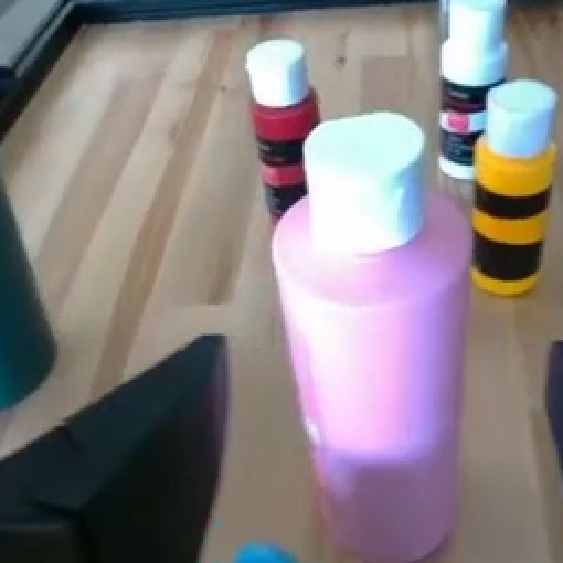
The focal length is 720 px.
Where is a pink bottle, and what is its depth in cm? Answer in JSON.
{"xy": [374, 239], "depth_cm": 15.9}
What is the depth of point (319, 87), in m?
0.499
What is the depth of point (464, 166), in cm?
39.7
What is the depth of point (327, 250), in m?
0.165
